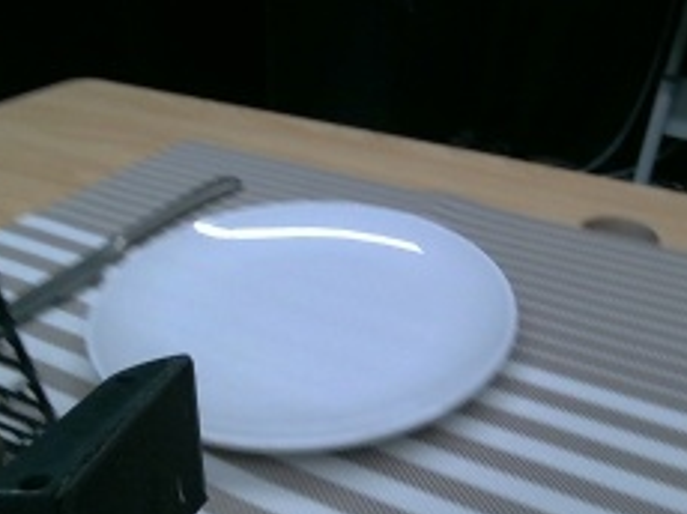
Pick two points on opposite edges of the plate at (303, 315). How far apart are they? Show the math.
True span ~ 19.4 cm
Opposite edges: (88, 327), (515, 327)
Apparent span = 515 - 88 = 427 px
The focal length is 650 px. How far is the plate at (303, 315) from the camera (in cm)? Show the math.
Distance = focal length * true span / apparent span = 650 * 19.4 / 427 = 29.5 cm
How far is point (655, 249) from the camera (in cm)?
39.9
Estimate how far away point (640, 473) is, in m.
0.255
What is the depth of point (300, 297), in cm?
33.9
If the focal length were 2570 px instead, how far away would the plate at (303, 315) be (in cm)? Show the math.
Distance = focal length * true span / apparent span = 2570 * 19.4 / 427 = 116.8 cm
